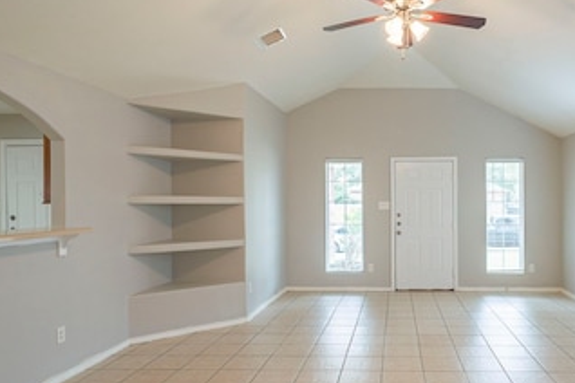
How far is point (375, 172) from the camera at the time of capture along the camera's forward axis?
6262mm

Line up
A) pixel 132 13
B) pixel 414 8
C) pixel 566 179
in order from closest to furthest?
pixel 414 8 < pixel 132 13 < pixel 566 179

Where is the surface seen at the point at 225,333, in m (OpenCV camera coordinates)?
(-0.54, 1.42, 4.66)

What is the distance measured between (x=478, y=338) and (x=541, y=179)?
2966mm

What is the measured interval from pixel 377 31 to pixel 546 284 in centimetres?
423

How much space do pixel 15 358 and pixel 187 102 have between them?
2570mm

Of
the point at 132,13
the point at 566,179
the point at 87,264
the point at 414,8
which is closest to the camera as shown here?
the point at 414,8

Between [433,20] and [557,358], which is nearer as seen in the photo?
[433,20]

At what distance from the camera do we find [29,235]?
10.8 ft

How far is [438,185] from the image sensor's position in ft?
19.8

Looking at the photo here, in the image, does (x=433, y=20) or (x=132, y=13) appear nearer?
(x=433, y=20)

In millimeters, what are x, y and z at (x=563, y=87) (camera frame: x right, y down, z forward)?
(2886, -1093, 4033)

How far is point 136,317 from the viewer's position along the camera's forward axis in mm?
4551

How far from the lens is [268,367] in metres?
3.65

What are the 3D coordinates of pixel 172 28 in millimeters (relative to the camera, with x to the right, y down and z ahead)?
(-794, -1239, 3564)

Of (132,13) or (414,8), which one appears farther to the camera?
(132,13)

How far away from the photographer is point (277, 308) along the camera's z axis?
5.57m

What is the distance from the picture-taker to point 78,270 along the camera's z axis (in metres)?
3.94

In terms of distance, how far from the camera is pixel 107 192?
14.1 ft

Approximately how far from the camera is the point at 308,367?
11.7 ft

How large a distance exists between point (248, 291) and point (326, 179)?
212 centimetres

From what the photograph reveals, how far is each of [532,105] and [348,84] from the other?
257 centimetres

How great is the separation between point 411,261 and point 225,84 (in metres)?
3.47
